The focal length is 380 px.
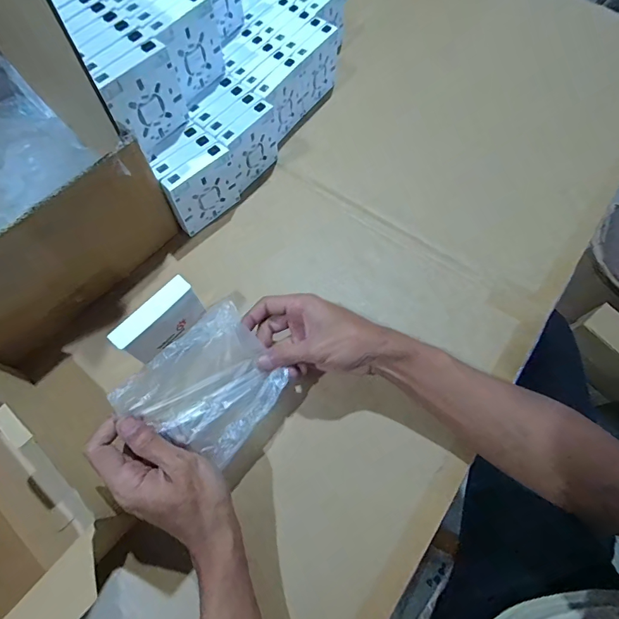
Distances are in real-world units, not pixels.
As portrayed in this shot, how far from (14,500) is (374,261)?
1.528 feet

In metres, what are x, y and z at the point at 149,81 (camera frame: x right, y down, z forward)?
(-0.165, -0.234, 0.396)

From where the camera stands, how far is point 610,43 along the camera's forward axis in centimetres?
66.9

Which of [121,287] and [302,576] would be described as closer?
[302,576]

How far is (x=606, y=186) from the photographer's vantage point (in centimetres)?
54.7

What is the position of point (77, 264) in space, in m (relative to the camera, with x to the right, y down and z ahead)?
(-0.243, -0.047, 0.402)

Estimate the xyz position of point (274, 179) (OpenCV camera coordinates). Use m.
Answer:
(-0.049, -0.181, 0.534)

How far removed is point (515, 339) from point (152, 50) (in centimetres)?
49.1

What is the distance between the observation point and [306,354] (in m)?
0.359

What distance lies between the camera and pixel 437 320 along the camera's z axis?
0.460 meters

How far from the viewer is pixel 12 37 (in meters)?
0.454

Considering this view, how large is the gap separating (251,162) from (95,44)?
7.87 inches

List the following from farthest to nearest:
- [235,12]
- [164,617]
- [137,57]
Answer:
[235,12] > [137,57] > [164,617]

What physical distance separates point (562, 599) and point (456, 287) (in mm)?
329

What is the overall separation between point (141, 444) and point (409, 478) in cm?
25.6

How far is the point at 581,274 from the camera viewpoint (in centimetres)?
103.5

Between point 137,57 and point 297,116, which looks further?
point 297,116

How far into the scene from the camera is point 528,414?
13.66 inches

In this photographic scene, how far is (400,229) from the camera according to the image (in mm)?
509

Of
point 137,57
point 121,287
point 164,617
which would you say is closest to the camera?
point 164,617

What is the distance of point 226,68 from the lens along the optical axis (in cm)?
50.2

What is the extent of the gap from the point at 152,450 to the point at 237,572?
118 millimetres

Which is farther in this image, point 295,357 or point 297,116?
point 297,116
